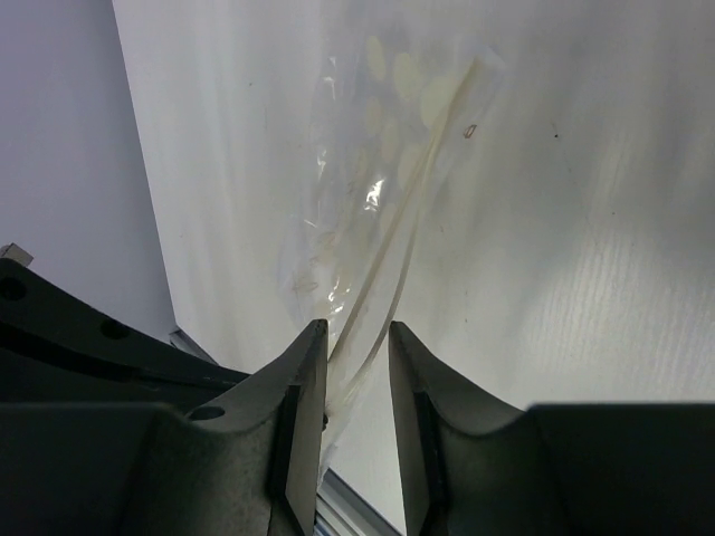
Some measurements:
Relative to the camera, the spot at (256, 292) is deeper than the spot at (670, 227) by 276 millimeters.
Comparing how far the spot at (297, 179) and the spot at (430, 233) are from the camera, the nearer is the spot at (430, 233).
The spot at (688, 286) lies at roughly 158 millimeters from the camera.
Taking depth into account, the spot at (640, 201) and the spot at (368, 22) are 168 millimeters apart.
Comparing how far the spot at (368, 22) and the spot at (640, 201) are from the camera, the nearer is the spot at (640, 201).
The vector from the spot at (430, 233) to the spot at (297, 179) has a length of 130 millimeters.
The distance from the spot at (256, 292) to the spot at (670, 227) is 353 millimeters.
